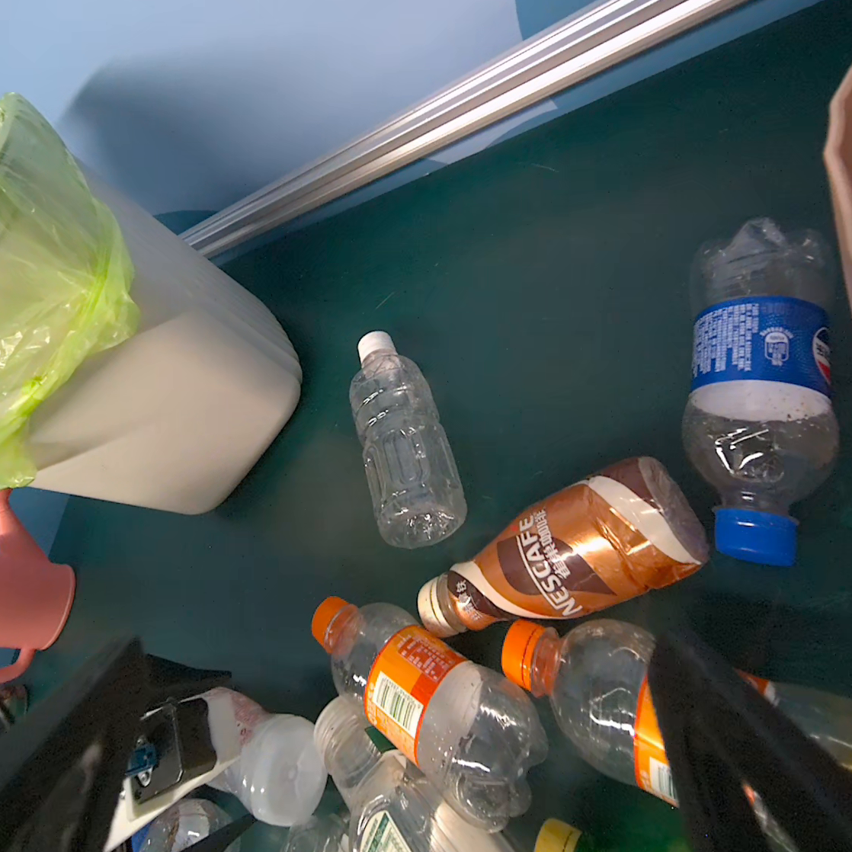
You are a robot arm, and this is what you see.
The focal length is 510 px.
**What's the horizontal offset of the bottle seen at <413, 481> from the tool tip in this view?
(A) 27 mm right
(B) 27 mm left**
A

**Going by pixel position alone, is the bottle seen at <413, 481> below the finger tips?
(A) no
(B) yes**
A

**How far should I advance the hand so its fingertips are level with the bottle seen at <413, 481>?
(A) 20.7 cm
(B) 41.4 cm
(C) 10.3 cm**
A

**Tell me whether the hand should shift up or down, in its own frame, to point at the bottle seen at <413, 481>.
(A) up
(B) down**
B

